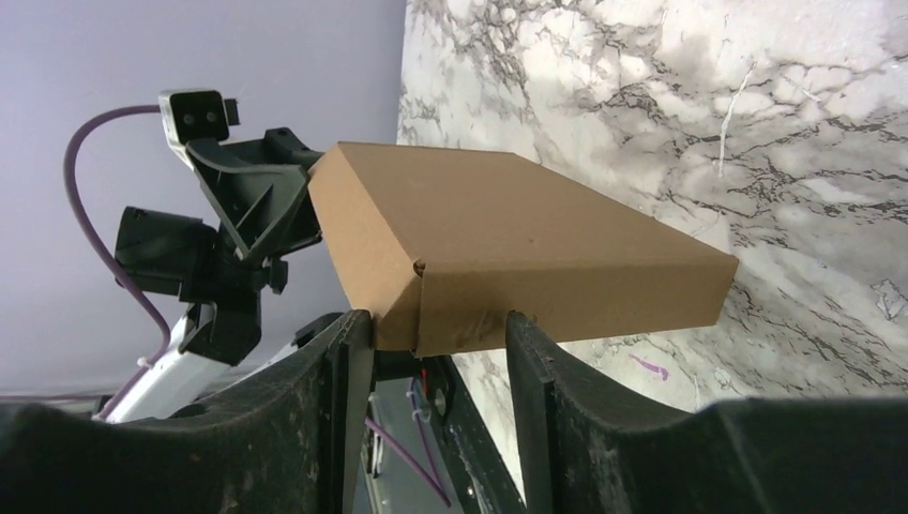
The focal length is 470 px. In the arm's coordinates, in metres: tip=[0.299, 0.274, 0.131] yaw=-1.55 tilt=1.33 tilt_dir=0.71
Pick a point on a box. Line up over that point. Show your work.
Box: at (471, 238)
Where the gripper would land: (442, 318)
Error right in the picture ≈ -0.007 m, after correcting for the viewing angle (in raw pixels, the point is right of the landing spot)
Error up in the picture ≈ 0.026 m
Picture right, in the arm's axes = (cos(yaw), sin(yaw)) = (cos(-1.55), sin(-1.55)) = (0.021, -1.000)
Picture up, in the arm's axes = (-sin(yaw), cos(yaw)) = (1.000, 0.021)
Move = error right * picture right + error up * picture up = -0.007 * (0.021, -1.000) + 0.026 * (1.000, 0.021) = (0.026, 0.008) m
Target = tip + move = (0.299, 0.274) + (0.026, 0.008) = (0.325, 0.282) m
Length of the move = sqrt(0.026^2 + 0.008^2) = 0.027 m
Lined up before the move (within 0.02 m)? 0.027 >= 0.02, so no
